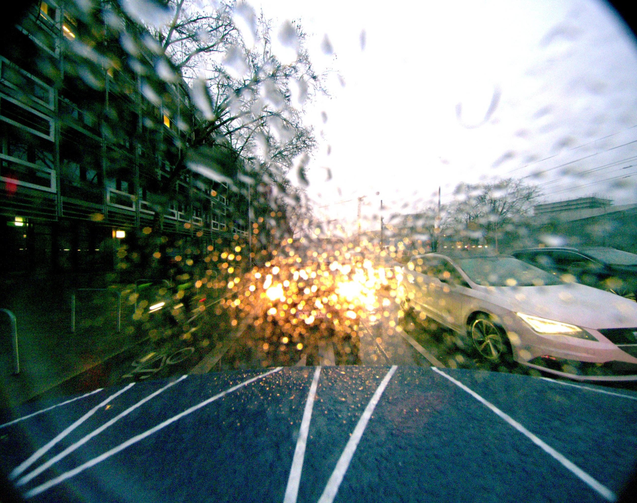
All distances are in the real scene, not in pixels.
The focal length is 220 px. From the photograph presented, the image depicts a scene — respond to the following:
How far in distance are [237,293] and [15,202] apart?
11301 millimetres

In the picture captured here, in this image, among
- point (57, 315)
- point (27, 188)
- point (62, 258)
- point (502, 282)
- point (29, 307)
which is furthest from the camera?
point (62, 258)

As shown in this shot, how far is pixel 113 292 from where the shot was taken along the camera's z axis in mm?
9078

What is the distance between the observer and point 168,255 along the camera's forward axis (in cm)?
2325

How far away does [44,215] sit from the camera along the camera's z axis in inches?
415

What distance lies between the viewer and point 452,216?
59959mm

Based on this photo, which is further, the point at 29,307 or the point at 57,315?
the point at 29,307

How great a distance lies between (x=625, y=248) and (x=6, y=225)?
60638mm

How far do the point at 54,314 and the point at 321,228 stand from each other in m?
57.4

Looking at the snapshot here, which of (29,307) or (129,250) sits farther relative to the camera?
(129,250)

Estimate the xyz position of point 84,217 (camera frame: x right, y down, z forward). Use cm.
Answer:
(-1292, -202, 1228)

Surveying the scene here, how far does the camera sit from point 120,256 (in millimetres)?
16370

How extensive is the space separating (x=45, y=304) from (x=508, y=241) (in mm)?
65602

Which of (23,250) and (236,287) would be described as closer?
(236,287)

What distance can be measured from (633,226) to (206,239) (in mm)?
55783

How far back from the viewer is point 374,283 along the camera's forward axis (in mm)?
9772

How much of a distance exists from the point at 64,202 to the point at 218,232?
1939cm

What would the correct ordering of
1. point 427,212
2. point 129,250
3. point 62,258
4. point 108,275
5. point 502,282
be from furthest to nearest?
point 427,212
point 129,250
point 62,258
point 108,275
point 502,282

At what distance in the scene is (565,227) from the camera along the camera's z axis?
3735cm

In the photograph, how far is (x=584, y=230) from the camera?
114ft

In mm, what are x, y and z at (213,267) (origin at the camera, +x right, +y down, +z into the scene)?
(-9240, 1197, 19477)

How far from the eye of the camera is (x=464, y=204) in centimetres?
5668

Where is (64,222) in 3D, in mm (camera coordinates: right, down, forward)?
(-14174, -1761, 12412)
